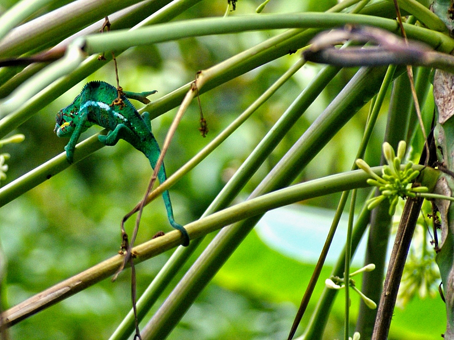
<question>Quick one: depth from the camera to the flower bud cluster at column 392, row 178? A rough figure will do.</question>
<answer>About 106 cm.</answer>
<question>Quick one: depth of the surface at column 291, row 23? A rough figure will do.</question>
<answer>About 95 cm.</answer>
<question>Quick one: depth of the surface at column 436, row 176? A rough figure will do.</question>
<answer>About 113 cm.</answer>
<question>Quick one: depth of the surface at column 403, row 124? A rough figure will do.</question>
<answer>About 138 cm.</answer>
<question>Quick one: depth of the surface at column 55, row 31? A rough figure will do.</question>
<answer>About 102 cm.</answer>
